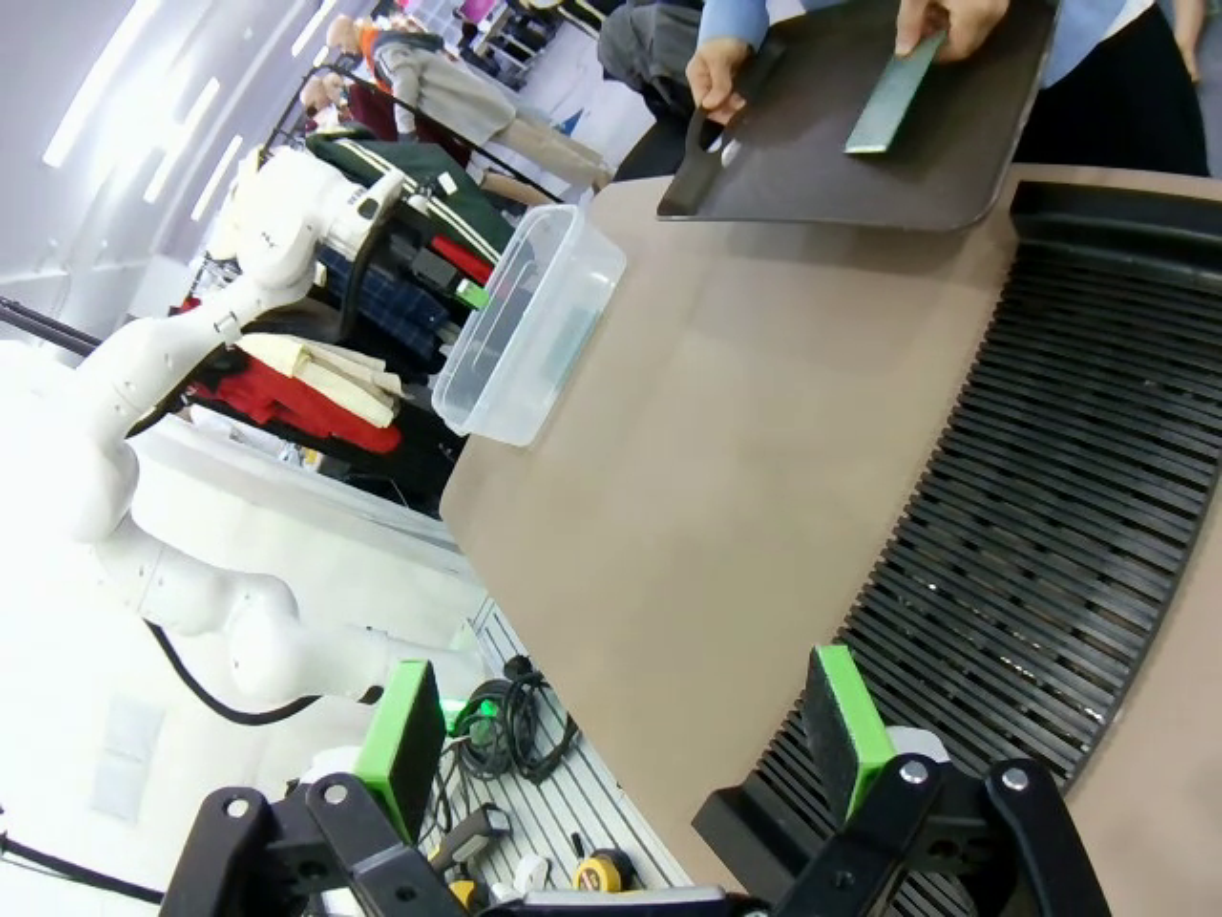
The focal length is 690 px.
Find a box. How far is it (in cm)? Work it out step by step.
Position in the image: (526, 325)
Edge pixels: (472, 433), (587, 219)
Size in the image = √((587 − 472)² + (433 − 219)²) = 243 px
Actual size ≈ 29.9 cm
Distance = focal length × actual size / size in the image = 690 × 29.9 / 243 = 84.9 cm
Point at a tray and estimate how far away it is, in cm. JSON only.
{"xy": [860, 172], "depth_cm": 47.8}
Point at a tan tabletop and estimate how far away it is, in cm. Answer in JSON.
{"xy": [764, 419], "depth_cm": 57.5}
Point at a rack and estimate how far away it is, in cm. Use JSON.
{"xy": [1070, 518], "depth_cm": 31.7}
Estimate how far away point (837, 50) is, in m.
0.557
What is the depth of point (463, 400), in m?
0.999
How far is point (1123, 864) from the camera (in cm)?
22.8
